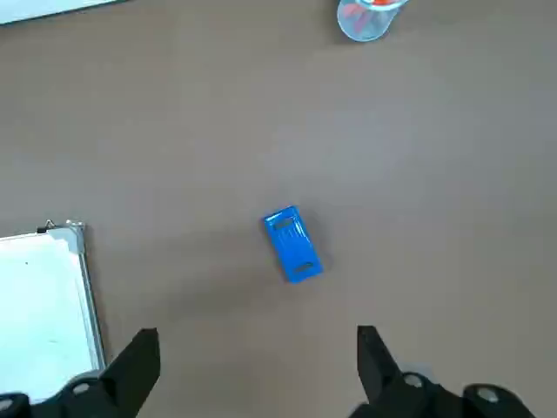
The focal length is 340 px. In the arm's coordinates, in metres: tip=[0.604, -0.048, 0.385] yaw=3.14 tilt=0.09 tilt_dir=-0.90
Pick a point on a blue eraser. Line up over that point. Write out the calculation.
Blue eraser: at (287, 231)
Going straight down, the gripper lands at: (287, 237)
Offset right in the image ~ 0.000 m
Offset up in the image ~ 0.008 m
Image right, in the arm's axes = (cos(yaw), sin(yaw)) = (cos(3.14), sin(3.14)) = (-1.000, 0.002)
Image up, in the arm's axes = (-sin(yaw), cos(yaw)) = (-0.002, -1.000)
Move = offset right * image right + offset up * image up = 0.000 * (-1.000, 0.002) + 0.008 * (-0.002, -1.000) = (0.000, -0.008) m
New position = tip + move = (0.604, -0.048) + (0.000, -0.008) = (0.604, -0.056) m
Distance to move = sqrt(0.000**2 + (-0.008)**2) = 0.008 m
Lined up before the move (within 0.02 m)? 0.008 < 0.02, so yes
